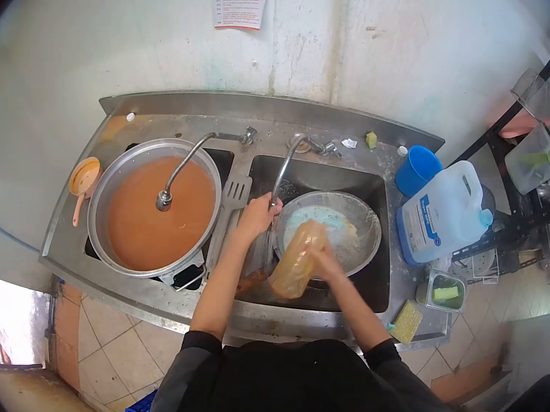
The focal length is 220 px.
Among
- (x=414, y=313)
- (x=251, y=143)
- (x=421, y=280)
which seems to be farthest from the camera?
(x=251, y=143)

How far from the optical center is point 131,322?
1.11 m

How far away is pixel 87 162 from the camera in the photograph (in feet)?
1.96

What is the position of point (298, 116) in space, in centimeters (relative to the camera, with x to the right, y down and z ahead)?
(8.5, -32.9, 76.7)

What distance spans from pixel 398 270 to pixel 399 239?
0.10 metres

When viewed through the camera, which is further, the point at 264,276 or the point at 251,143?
the point at 251,143

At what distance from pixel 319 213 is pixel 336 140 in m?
0.29

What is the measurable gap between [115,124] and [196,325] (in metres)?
0.89

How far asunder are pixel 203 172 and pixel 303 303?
644mm

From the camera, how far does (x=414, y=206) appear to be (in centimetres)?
52.1

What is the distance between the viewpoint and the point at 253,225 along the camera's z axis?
0.45 m

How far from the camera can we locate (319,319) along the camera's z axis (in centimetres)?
50.1

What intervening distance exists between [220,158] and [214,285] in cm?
44.6

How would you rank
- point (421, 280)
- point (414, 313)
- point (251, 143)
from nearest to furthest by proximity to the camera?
point (414, 313)
point (421, 280)
point (251, 143)

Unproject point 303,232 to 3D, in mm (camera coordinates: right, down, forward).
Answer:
(73, 66, 559)

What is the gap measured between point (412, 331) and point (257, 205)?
1.796 feet

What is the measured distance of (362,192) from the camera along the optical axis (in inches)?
30.39

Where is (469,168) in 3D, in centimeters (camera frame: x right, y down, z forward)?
(44.0, -8.8, 35.5)

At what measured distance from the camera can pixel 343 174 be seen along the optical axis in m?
0.74

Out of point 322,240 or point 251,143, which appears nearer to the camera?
point 322,240

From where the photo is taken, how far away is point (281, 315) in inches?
19.86

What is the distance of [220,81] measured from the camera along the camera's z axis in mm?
659

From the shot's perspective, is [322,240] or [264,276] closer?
[322,240]
